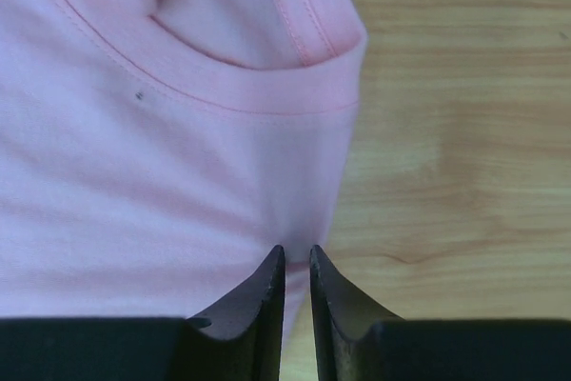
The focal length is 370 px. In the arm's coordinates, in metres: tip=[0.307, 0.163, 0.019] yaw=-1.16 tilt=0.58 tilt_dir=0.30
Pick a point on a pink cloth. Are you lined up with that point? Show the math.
Pink cloth: pixel (176, 119)
Where the gripper would land: (297, 256)
Offset right in the image: about -0.043 m
Offset up in the image: about 0.055 m
Image right, in the arm's axes = (cos(yaw), sin(yaw)) = (cos(-1.16), sin(-1.16)) = (0.399, -0.917)
Image up, in the arm's axes = (-sin(yaw), cos(yaw)) = (0.917, 0.399)
Move = offset right * image right + offset up * image up = -0.043 * (0.399, -0.917) + 0.055 * (0.917, 0.399) = (0.033, 0.061) m
New position = tip + move = (0.307, 0.163) + (0.033, 0.061) = (0.340, 0.224) m
Length of the move = sqrt(0.033^2 + 0.061^2) = 0.069 m
Lined up (within 0.02 m)? 0.069 >= 0.02, so no
